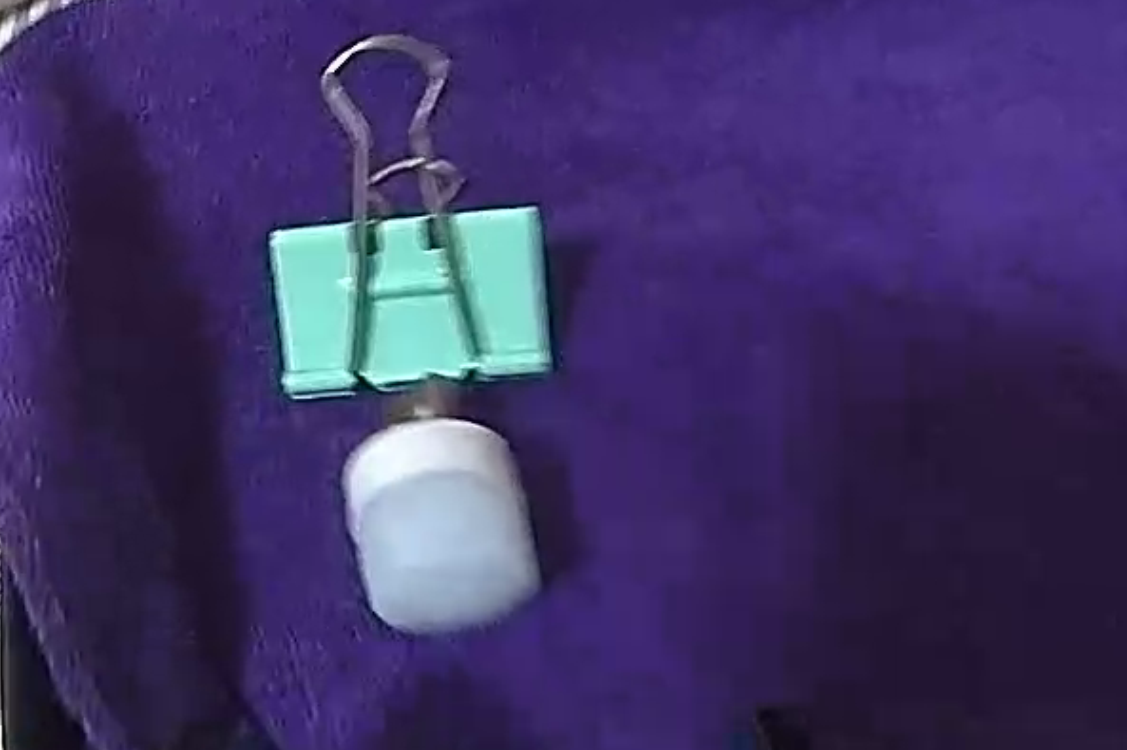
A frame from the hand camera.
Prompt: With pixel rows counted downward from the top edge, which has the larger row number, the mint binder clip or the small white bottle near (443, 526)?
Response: The small white bottle

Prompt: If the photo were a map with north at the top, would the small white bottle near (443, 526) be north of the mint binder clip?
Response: No

